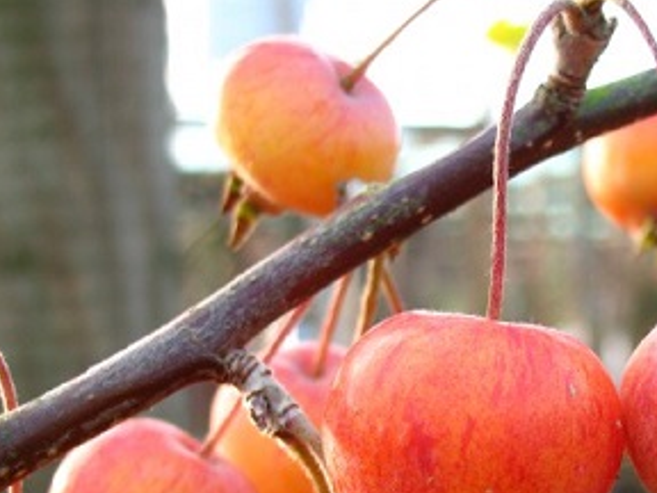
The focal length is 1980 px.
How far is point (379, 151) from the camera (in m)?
0.30
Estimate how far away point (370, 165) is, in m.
0.30
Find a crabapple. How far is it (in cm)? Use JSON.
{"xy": [471, 441], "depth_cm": 22.4}
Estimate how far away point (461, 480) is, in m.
0.23
